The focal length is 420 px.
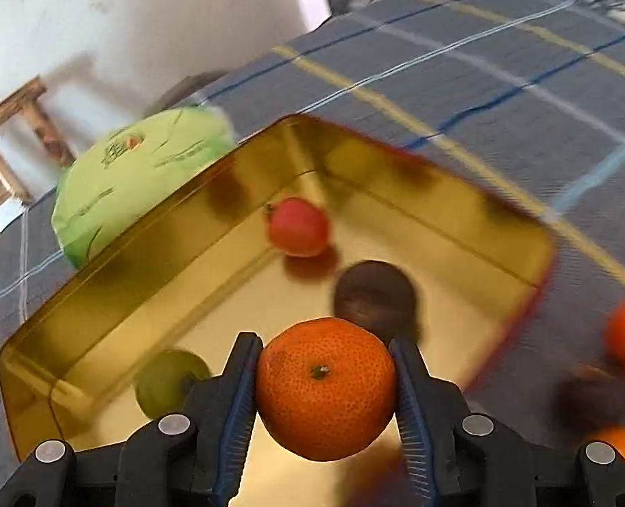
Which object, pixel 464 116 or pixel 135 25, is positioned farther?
pixel 135 25

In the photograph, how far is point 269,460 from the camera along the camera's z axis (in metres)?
0.171

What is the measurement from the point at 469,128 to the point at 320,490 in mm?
249

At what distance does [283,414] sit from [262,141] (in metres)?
0.181

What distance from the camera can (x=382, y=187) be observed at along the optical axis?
23.5 centimetres

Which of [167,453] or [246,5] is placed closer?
[167,453]

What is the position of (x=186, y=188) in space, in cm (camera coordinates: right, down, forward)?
(-7.1, -3.6, 22.6)

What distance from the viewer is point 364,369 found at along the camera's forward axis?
10.0 centimetres

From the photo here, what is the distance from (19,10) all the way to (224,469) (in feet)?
3.078

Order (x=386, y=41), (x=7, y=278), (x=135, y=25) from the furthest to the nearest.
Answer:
(x=135, y=25) → (x=386, y=41) → (x=7, y=278)

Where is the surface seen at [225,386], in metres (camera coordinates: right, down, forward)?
(-0.020, 0.031, 0.094)

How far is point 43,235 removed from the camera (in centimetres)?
32.8

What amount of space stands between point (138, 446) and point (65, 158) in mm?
736

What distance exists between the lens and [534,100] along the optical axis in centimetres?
28.3

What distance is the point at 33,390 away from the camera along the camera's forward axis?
7.73 inches

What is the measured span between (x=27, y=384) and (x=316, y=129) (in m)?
0.228

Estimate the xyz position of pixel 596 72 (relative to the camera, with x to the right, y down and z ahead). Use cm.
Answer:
(25.7, -16.2, 29.2)

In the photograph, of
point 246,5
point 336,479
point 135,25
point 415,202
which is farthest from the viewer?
point 246,5

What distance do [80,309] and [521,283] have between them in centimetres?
23.6

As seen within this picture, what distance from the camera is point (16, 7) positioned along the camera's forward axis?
22.99 inches

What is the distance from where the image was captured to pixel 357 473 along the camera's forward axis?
0.522 feet

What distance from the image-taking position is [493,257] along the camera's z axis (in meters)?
0.197
